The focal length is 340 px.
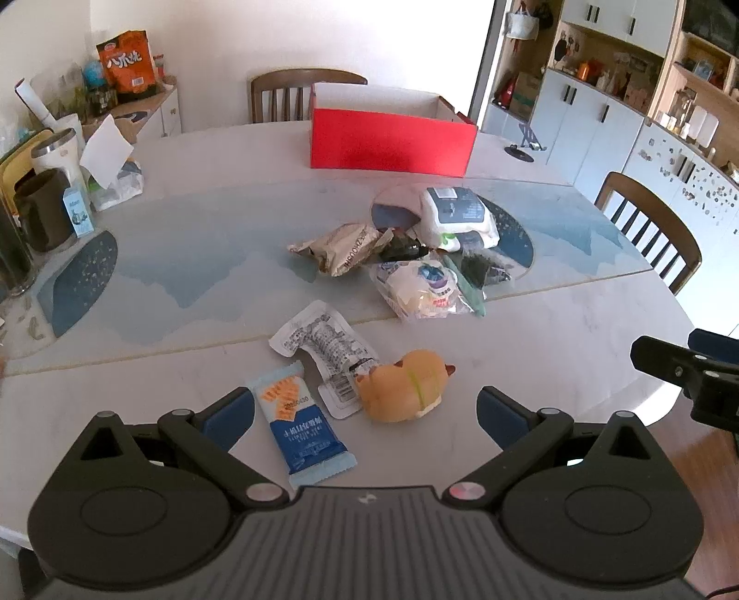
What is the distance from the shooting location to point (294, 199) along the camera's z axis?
0.470 meters

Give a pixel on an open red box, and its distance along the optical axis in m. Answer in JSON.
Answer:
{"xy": [393, 139], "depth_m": 0.516}

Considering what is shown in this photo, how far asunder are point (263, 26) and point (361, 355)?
1.295 m

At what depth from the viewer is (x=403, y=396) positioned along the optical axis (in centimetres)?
23.9

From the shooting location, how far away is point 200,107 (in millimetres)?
1079

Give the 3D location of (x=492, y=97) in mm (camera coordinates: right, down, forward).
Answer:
(1215, -2025, 2731)

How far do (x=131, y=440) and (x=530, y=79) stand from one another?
3.241m

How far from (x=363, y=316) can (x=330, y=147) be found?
1.066 feet

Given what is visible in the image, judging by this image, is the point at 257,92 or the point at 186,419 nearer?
the point at 186,419

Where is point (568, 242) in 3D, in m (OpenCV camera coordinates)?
(0.337, -0.108, 0.500)

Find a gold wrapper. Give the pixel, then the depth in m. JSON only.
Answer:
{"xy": [342, 249], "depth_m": 0.332}

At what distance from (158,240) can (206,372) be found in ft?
0.721

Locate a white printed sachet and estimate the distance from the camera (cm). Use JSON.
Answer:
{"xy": [326, 351], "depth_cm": 28.8}

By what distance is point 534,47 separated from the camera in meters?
2.171

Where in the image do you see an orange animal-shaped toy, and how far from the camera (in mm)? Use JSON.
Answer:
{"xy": [407, 386], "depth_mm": 241}

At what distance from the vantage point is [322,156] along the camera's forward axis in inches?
20.65

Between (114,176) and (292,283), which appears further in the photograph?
(114,176)

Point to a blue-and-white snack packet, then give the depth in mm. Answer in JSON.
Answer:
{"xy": [303, 420], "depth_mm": 244}

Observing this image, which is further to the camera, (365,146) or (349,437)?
(365,146)

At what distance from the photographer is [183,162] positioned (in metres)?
0.533

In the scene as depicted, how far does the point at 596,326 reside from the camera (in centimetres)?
37.2

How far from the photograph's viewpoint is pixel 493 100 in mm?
2718
